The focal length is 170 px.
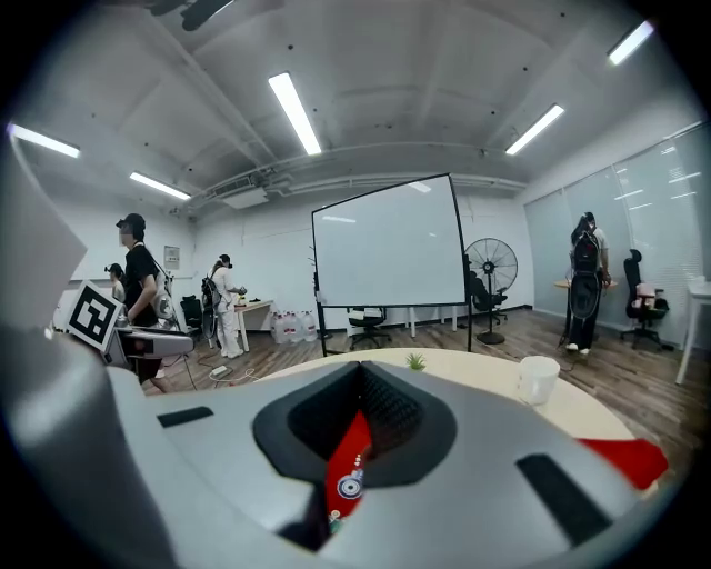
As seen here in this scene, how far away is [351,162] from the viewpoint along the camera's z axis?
2.961 metres

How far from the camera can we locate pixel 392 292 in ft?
3.931

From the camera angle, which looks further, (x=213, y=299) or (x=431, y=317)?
(x=431, y=317)

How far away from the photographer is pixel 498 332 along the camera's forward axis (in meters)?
2.127

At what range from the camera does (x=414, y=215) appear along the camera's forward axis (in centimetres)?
108.0

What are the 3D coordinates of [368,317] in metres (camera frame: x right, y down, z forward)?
(0.102, 0.540, 2.400)

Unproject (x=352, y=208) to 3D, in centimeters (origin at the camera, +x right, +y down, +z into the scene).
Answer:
(-6.9, -57.7, 127.8)

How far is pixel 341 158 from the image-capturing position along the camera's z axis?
286.0cm

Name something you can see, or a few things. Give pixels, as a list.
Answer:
- white cup (538,377)

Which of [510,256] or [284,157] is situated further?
[284,157]

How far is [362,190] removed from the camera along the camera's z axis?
123.53 inches

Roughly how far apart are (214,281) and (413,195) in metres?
2.672

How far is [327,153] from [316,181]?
658 mm

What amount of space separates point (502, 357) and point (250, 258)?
15.191 feet

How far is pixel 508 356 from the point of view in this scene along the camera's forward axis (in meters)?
1.469

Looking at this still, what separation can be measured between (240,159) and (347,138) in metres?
2.073

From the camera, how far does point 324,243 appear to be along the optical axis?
1421 millimetres

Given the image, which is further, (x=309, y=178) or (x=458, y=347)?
(x=309, y=178)
